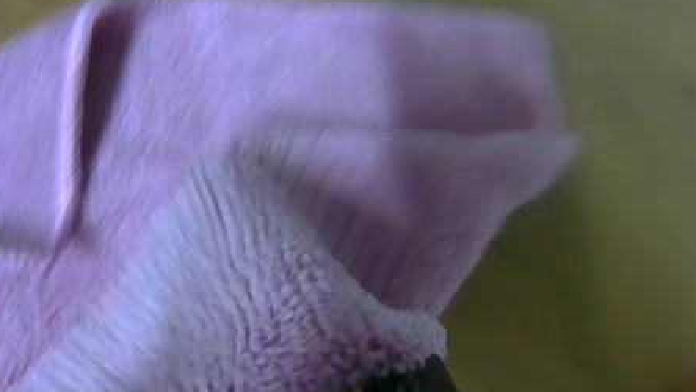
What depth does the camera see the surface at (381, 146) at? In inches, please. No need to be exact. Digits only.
8

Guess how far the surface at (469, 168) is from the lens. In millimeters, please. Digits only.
219

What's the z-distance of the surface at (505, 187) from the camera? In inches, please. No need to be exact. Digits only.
9

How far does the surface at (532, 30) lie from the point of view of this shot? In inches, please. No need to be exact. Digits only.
10

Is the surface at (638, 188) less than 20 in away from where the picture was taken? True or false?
true

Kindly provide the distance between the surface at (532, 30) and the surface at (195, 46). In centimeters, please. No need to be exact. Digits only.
16

